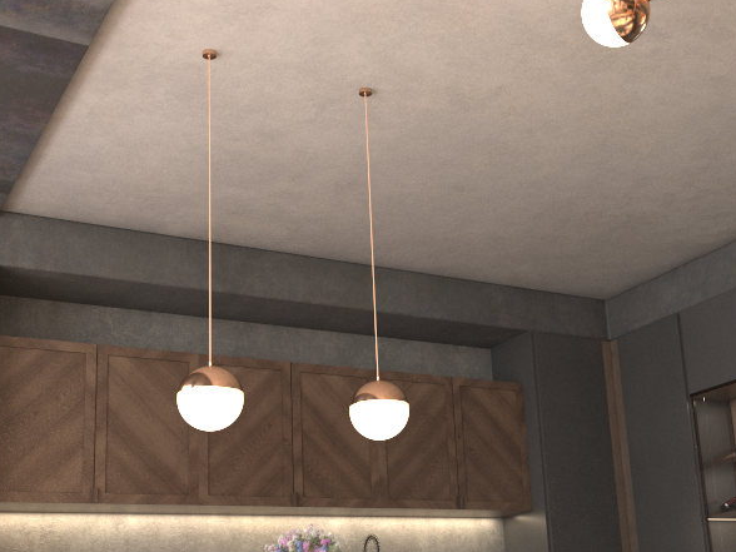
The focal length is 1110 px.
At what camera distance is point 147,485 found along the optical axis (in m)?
6.02

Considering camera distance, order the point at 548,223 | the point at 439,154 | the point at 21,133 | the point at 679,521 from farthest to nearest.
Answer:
the point at 679,521 → the point at 548,223 → the point at 439,154 → the point at 21,133

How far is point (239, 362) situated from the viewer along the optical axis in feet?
21.3

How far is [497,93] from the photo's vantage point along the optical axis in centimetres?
494

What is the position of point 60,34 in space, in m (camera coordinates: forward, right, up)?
(4.35, -1.14, 0.90)

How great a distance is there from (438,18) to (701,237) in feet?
9.91

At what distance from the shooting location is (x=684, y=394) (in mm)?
6949

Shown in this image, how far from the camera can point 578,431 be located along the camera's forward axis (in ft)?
24.0

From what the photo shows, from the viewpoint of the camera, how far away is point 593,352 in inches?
299

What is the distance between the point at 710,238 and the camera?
6.72 metres

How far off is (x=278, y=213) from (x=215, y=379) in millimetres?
2248

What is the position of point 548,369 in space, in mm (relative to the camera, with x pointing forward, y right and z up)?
(7350, 1217, -630)

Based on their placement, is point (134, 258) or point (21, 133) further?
point (134, 258)

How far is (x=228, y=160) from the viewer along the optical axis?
5.52 m

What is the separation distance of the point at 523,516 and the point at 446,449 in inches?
29.9

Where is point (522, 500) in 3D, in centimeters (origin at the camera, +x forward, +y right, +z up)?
(711, 101, -147)

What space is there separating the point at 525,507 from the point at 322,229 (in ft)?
7.54

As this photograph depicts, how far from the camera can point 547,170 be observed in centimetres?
572

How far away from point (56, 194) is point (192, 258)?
879 millimetres

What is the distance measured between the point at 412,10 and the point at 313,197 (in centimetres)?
180

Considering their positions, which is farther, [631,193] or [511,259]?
[511,259]

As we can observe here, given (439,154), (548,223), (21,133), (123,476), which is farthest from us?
(548,223)

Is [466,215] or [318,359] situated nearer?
[466,215]
